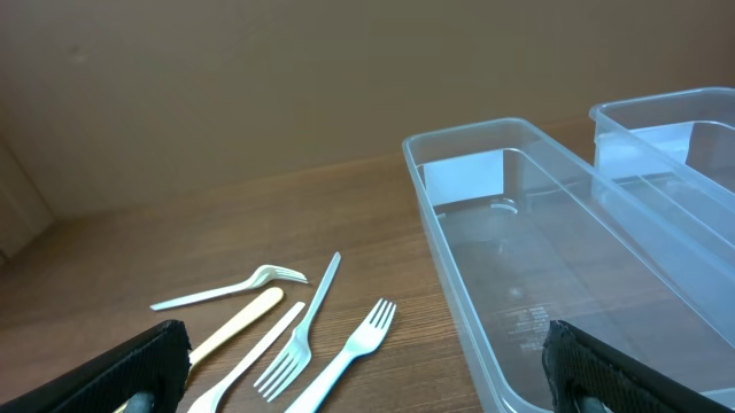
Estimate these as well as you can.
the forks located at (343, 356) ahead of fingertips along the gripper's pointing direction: 14.0 centimetres
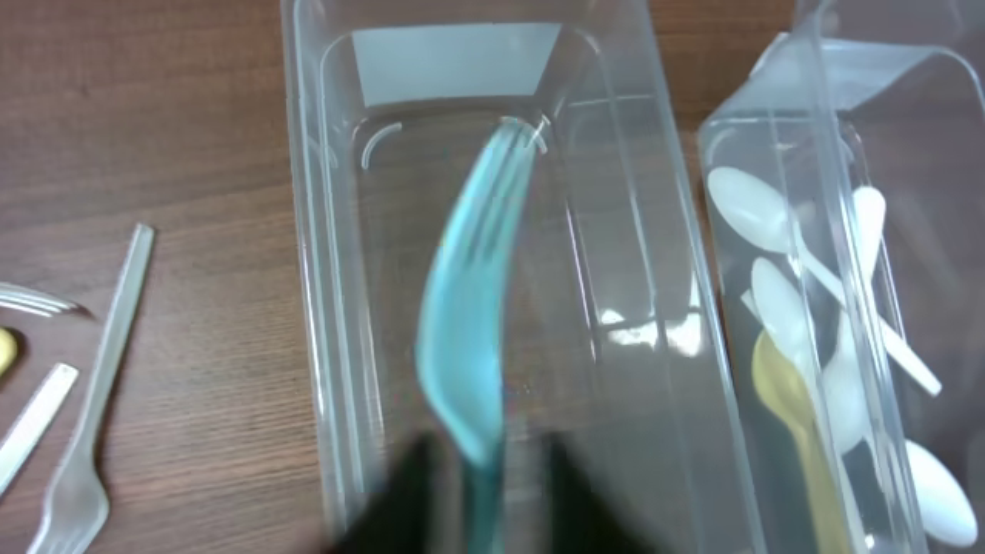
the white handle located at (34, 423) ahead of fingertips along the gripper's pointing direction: 9.7 centimetres
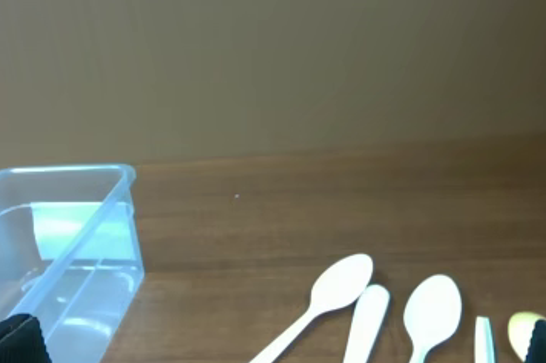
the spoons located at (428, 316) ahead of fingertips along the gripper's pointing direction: 19.5 centimetres
